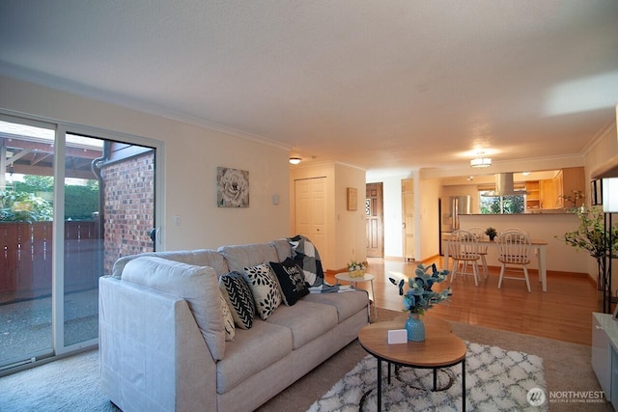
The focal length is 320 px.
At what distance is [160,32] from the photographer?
1940 millimetres

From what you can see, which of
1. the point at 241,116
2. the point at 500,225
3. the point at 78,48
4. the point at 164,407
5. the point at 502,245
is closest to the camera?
the point at 164,407

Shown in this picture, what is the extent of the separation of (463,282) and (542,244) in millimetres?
1349

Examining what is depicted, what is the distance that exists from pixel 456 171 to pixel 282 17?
665 cm

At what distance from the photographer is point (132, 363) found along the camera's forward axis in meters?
1.83

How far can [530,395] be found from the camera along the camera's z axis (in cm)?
211

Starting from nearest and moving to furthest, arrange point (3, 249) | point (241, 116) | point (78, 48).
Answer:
1. point (78, 48)
2. point (3, 249)
3. point (241, 116)

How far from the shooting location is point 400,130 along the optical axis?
4230 millimetres

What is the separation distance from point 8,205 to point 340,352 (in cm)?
302

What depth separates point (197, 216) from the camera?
147 inches

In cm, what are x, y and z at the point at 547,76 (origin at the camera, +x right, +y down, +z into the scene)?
(195, -106, 259)

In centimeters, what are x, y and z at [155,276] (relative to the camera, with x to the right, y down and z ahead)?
(-89, 41, 184)

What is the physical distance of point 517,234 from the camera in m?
5.16

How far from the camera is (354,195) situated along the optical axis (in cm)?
718

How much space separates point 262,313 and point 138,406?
91cm

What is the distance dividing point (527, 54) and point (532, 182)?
26.9 feet

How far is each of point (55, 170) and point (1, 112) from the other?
21.4 inches

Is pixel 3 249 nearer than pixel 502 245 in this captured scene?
Yes

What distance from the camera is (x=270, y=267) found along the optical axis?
2785 mm

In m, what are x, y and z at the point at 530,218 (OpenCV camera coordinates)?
(4.66, 0.26, 6.65)

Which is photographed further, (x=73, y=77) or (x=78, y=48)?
(x=73, y=77)

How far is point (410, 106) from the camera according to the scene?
328cm

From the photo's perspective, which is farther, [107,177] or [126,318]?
[107,177]
